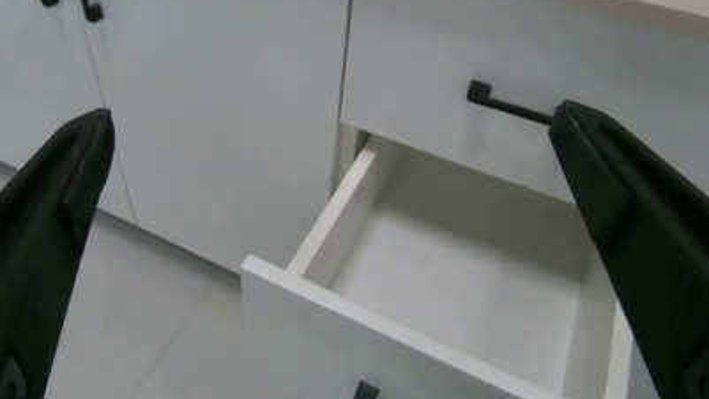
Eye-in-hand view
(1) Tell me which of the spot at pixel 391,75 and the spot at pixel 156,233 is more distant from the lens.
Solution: the spot at pixel 156,233
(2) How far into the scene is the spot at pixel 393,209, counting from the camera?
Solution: 81.6 centimetres
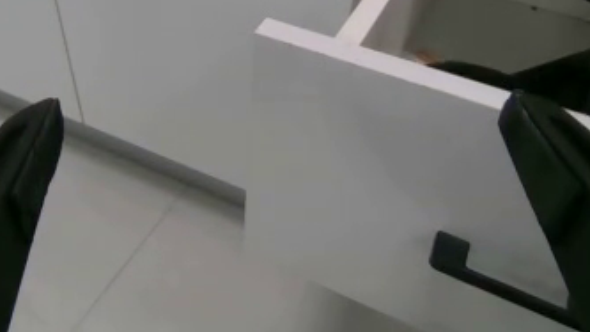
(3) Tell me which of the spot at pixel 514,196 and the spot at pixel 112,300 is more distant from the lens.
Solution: the spot at pixel 112,300
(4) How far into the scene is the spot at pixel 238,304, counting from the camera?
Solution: 76.7 centimetres
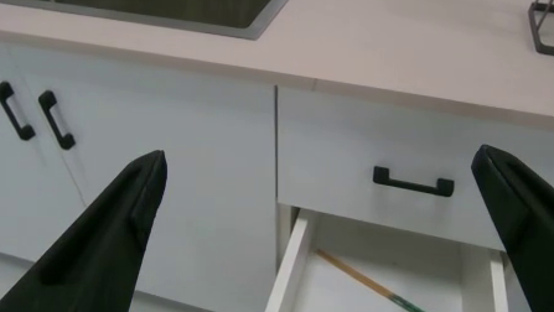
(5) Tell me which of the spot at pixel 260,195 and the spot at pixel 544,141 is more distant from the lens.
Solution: the spot at pixel 260,195
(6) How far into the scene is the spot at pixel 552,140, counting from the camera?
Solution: 43.5 centimetres
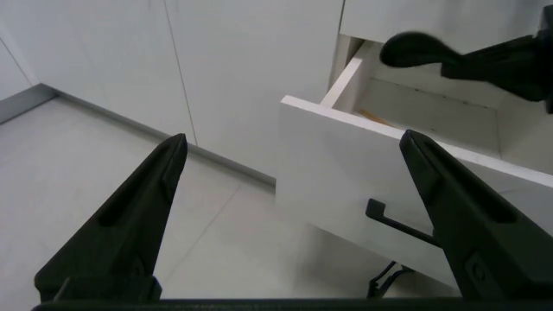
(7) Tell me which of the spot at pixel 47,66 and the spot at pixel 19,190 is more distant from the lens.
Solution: the spot at pixel 47,66
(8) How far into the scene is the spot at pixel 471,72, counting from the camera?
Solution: 26.0 centimetres
